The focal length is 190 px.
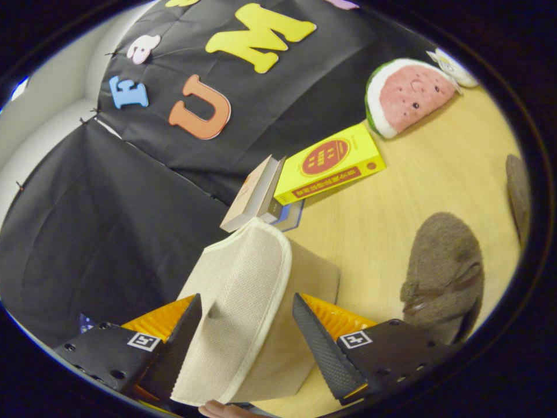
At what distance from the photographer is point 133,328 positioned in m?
0.058

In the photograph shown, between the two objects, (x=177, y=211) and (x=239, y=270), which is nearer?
(x=239, y=270)

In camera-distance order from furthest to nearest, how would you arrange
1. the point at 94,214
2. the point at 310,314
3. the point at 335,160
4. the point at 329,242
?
1. the point at 94,214
2. the point at 335,160
3. the point at 329,242
4. the point at 310,314

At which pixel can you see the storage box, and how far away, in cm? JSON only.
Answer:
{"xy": [314, 273], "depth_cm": 20.1}

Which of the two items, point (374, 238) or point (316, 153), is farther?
point (316, 153)

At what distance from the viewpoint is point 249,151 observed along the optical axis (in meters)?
0.806

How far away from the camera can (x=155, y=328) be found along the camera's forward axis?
6.6 cm

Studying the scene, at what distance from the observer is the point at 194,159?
89.4 cm

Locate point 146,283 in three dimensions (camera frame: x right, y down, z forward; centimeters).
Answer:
(-66.2, 44.2, 70.8)

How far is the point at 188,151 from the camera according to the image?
87.2cm

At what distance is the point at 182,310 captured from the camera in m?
0.096

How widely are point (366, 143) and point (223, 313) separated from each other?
407mm

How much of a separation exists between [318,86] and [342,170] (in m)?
0.428

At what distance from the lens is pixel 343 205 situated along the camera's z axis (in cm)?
35.1

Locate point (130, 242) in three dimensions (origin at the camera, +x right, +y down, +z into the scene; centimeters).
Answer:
(-75.3, 19.9, 72.8)

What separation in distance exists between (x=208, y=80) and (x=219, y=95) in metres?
0.102

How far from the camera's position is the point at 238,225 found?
0.529 m

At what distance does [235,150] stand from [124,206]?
2.284 feet
